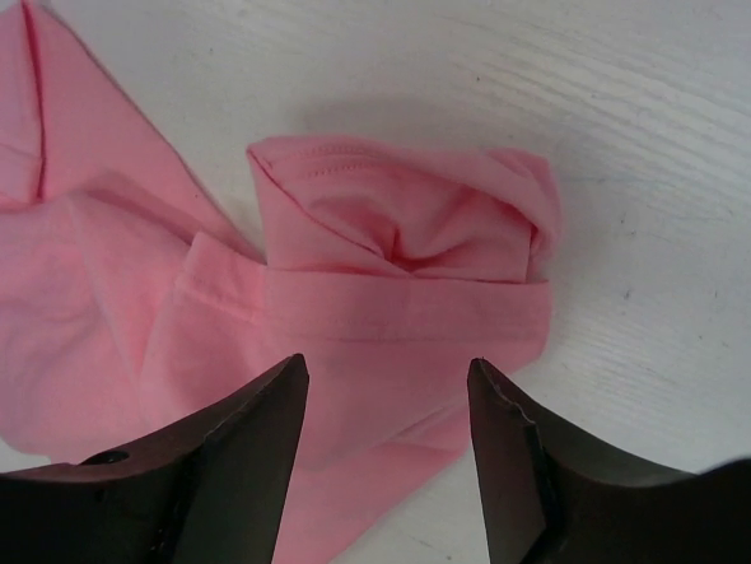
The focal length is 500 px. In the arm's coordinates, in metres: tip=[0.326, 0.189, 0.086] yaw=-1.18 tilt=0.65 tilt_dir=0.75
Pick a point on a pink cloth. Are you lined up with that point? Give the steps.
Pink cloth: pixel (143, 311)
Where the gripper would land if lowered straight down: (411, 338)
Gap right in the picture ≈ -0.116 m
Gap up in the picture ≈ 0.000 m
Picture right, in the arm's axes = (cos(yaw), sin(yaw)) = (cos(-1.18), sin(-1.18)) = (0.381, -0.925)
Picture up, in the arm's axes = (-sin(yaw), cos(yaw)) = (0.925, 0.381)
Move = gap right * picture right + gap up * picture up = -0.116 * (0.381, -0.925) + 0.000 * (0.925, 0.381) = (-0.044, 0.107) m
New position = tip + move = (0.326, 0.189) + (-0.044, 0.107) = (0.282, 0.296) m
Distance to move = sqrt((-0.044)^2 + 0.107^2) = 0.116 m
Lined up (within 0.02 m)? 0.116 >= 0.02, so no
